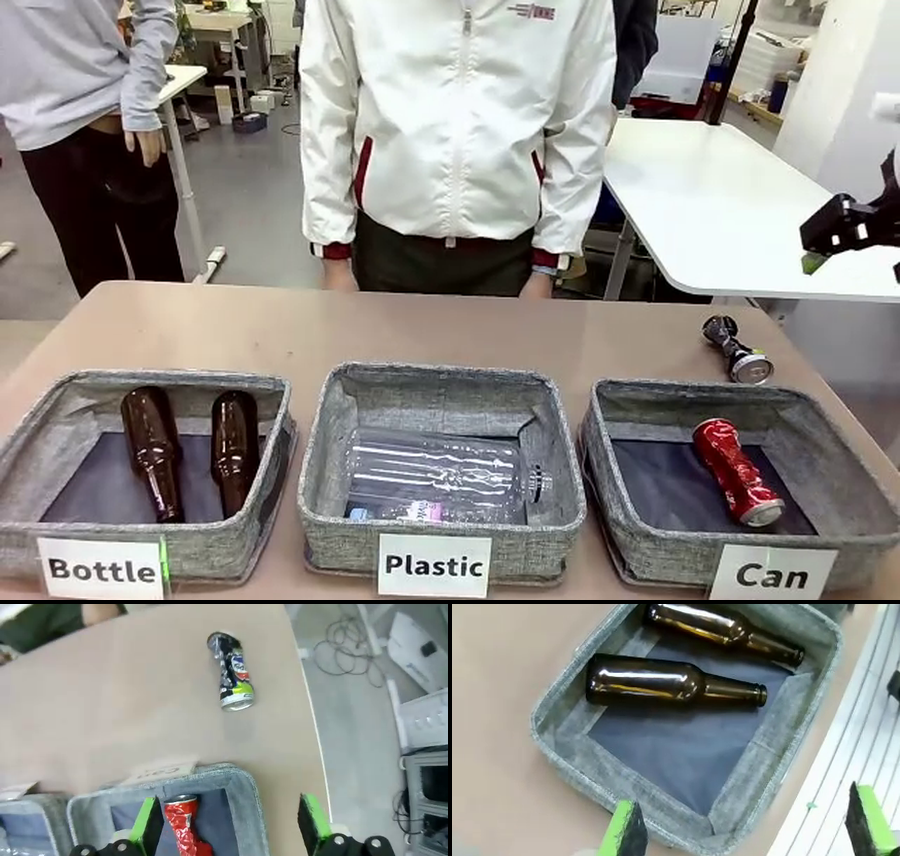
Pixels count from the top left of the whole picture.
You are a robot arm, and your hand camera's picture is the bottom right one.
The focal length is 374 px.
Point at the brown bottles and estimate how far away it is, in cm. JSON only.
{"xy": [674, 682], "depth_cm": 37.5}
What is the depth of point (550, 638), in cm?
44.1
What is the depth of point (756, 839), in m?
0.378
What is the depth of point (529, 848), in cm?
34.9
